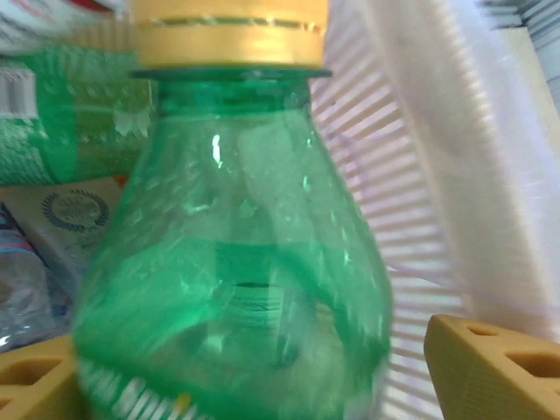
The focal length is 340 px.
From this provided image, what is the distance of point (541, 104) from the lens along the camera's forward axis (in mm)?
644

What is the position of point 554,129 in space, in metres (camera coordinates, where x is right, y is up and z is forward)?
(0.533, 0.151, 0.647)

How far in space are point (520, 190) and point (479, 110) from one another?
20 millimetres

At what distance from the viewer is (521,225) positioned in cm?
7.5

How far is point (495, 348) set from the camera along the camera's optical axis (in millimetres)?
70

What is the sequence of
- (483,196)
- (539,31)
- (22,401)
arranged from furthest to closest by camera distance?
(539,31) → (483,196) → (22,401)

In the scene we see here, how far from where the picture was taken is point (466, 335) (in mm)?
77

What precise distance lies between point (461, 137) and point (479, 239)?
0.025 m

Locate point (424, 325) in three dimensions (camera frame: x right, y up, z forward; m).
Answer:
(0.044, -0.035, 0.100)

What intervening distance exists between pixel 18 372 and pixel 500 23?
0.847m

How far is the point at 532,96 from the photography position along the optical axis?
63.8cm

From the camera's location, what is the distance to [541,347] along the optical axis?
0.070 metres

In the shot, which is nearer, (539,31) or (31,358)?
(31,358)

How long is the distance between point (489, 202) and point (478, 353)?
0.108 feet

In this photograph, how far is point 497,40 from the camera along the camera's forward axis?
625 millimetres

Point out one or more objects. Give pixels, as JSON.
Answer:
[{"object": "yellow cap", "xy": [229, 33]}]

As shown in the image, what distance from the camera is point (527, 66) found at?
0.649m

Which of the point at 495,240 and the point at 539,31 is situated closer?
the point at 495,240
